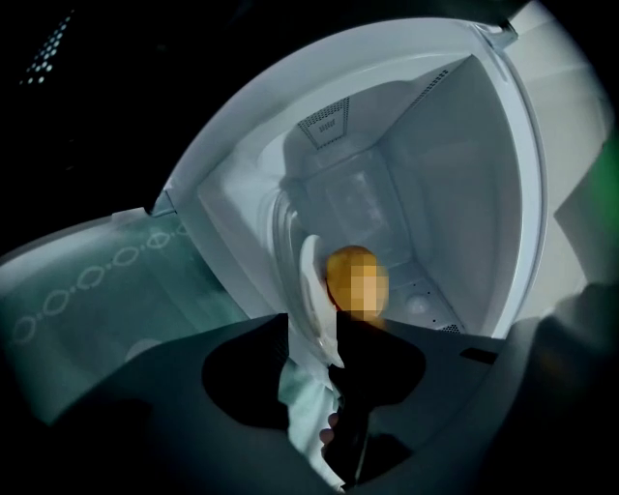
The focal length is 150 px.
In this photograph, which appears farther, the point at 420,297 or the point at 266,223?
the point at 420,297

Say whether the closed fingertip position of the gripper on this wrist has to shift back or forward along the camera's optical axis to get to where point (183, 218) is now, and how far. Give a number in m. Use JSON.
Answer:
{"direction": "back", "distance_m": 0.029}

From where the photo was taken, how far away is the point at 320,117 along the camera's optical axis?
11.8 centimetres

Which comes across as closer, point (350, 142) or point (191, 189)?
point (191, 189)

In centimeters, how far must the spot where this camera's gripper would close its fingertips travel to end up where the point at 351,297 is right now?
3.2

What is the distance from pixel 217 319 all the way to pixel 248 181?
0.113m

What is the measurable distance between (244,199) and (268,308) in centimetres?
8.4

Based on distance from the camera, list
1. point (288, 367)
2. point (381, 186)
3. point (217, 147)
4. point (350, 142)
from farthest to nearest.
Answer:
point (381, 186) > point (350, 142) > point (288, 367) > point (217, 147)

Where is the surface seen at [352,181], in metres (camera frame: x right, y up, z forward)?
(0.087, 0.130, 0.284)

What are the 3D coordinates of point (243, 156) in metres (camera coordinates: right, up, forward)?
(-0.038, 0.049, 0.070)

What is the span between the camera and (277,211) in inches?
5.54

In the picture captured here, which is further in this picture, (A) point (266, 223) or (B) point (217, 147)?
(A) point (266, 223)

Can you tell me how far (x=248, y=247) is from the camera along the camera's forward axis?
95mm

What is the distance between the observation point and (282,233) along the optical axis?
135 millimetres

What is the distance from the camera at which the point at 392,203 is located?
0.283m

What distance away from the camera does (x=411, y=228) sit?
0.273 m

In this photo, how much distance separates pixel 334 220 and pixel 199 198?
0.913 ft

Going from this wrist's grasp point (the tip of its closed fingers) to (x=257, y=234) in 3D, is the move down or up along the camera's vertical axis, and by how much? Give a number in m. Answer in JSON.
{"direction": "up", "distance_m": 0.060}

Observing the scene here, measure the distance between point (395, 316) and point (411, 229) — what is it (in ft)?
0.592

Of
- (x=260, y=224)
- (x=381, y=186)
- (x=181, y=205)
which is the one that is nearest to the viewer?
(x=181, y=205)

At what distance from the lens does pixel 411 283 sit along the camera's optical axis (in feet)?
0.836

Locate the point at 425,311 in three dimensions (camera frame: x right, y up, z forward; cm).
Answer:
(18.8, -11.3, 19.1)

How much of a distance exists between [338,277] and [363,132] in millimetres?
215

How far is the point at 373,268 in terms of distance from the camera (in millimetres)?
124

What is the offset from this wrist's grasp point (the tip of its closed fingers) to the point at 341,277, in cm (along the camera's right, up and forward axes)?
(2.0, 2.3, 1.7)

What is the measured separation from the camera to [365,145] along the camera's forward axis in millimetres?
228

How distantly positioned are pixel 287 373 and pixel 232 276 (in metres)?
0.132
